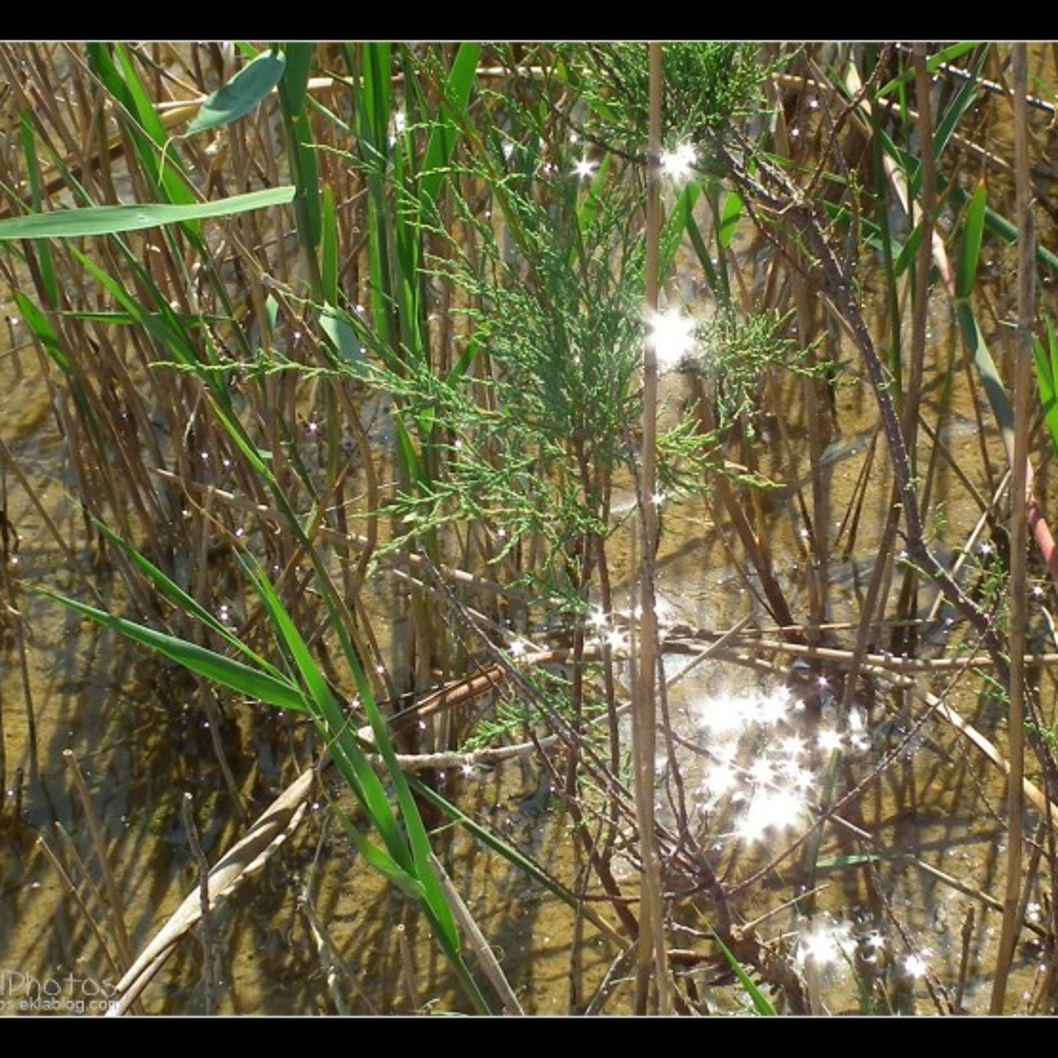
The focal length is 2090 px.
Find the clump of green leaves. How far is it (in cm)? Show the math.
Pixel: (685, 88)
Edges: (582, 94), (763, 84)
Size in pixels = √((763 - 582)² + (94 - 84)²) = 181 px
Real size ≈ 11.0 cm
Distance = focal length · real size / size in pixels = 2090 · 11.0 / 181 = 127.0 cm
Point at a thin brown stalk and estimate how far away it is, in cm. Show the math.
Pixel: (649, 570)
Edges: (641, 1013), (656, 44)
Size in pixels = √((656 - 641)² + (1013 - 44)²) = 969 px
Real size ≈ 48.9 cm
Distance = focal length · real size / size in pixels = 2090 · 48.9 / 969 = 105.5 cm
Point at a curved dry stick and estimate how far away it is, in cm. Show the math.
Pixel: (218, 885)
Edges: (105, 1015), (315, 769)
Size in pixels = √((315 - 105)² + (1015 - 769)²) = 323 px
Real size ≈ 21.8 cm
Distance = focal length · real size / size in pixels = 2090 · 21.8 / 323 = 141.1 cm
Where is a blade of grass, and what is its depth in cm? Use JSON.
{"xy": [115, 218], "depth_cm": 117.6}
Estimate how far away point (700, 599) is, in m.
1.617
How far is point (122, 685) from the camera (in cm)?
161.5
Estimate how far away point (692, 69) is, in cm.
124.8
